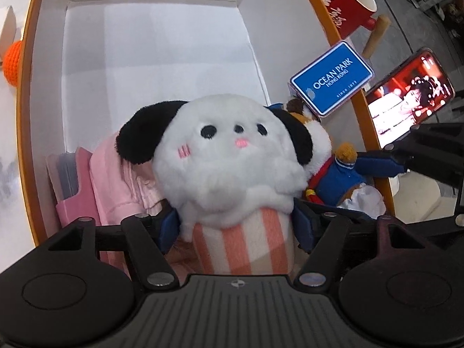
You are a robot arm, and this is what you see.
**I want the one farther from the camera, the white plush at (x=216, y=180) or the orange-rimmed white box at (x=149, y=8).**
orange-rimmed white box

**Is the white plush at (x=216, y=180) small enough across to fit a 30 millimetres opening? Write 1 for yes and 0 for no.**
0

